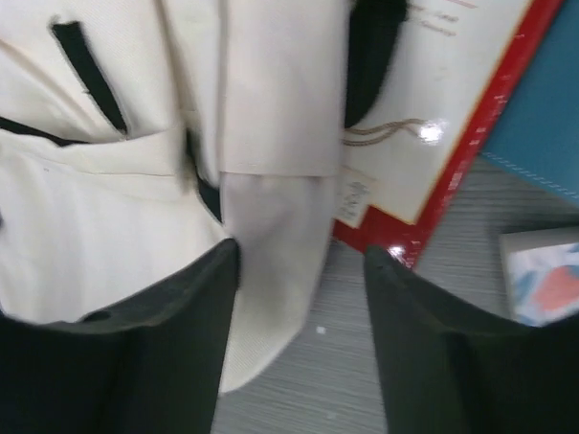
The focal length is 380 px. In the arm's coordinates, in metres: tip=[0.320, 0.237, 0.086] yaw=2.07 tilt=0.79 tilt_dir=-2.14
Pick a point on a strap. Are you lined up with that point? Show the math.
Strap: pixel (69, 35)
Where the gripper would land if lowered vertically: (329, 230)
Offset right in the image ≈ -0.144 m
Offset up in the image ≈ 0.096 m
Image right, in the arm's axes = (cos(yaw), sin(yaw)) = (cos(2.07), sin(2.07)) = (-0.479, 0.878)
Image up, in the arm's axes = (-sin(yaw), cos(yaw)) = (-0.878, -0.479)
Move = offset right * image right + offset up * image up = -0.144 * (-0.479, 0.878) + 0.096 * (-0.878, -0.479) = (-0.015, -0.172) m
New position = tip + move = (0.320, 0.237) + (-0.015, -0.172) = (0.305, 0.065) m
Length of the move = sqrt((-0.015)^2 + (-0.172)^2) = 0.173 m
Lined up (within 0.02 m)? 0.173 >= 0.02, so no
